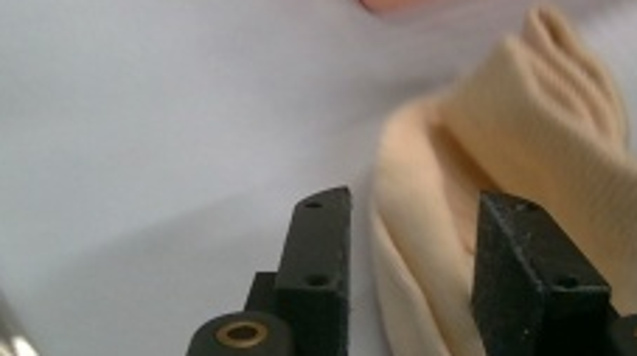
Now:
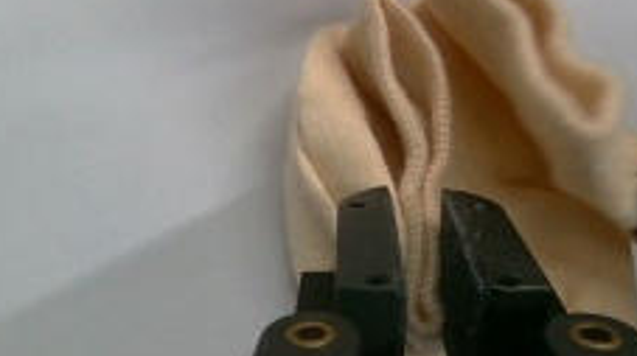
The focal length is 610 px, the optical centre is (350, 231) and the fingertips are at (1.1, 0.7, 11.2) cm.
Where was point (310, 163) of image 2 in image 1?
[385, 228]
